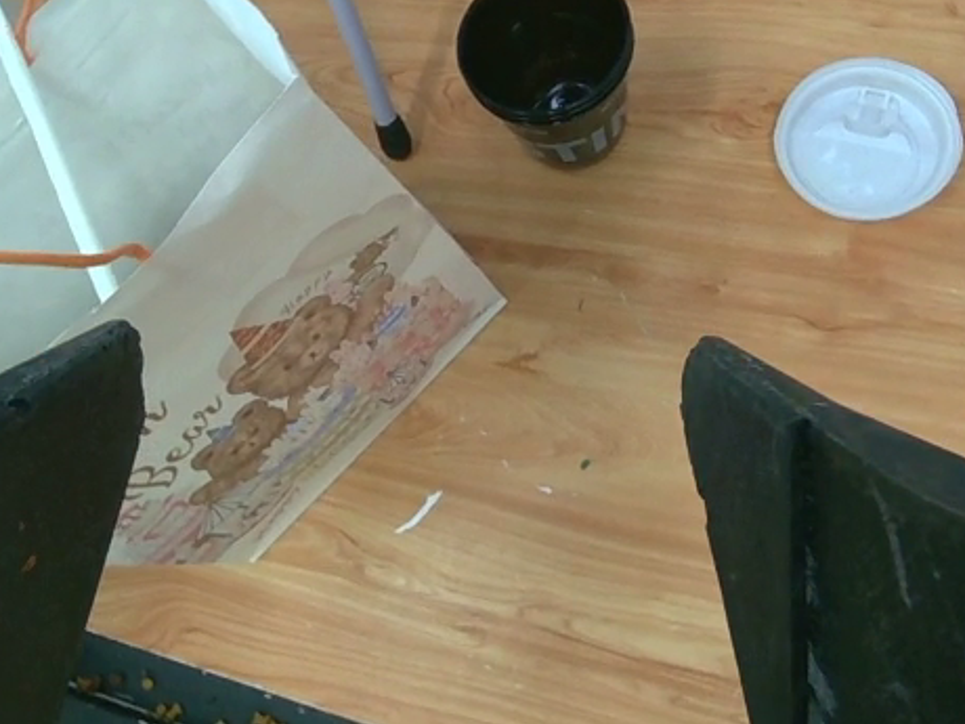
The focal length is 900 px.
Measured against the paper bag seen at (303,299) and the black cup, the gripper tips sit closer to the paper bag.
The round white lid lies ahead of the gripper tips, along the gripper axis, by 0.28 metres.
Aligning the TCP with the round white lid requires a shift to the right.
